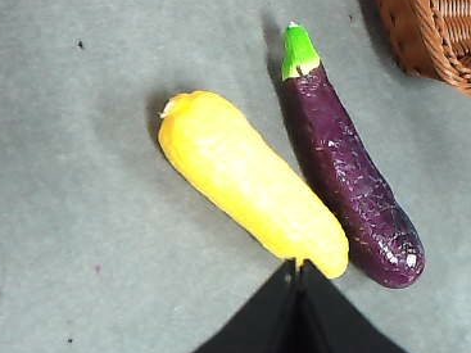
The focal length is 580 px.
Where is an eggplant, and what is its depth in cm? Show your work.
Position in the image: (340, 170)
Edges: (283, 62), (406, 286)
Size in pixels = sqrt((406 - 283)^2 + (286 - 62)^2) = 256 px
Real size ≈ 15.3 cm
Depth = focal length * real size / size in pixels = 580 * 15.3 / 256 = 34.7 cm
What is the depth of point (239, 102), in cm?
34.1
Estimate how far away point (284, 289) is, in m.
0.112
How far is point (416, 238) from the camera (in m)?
0.359
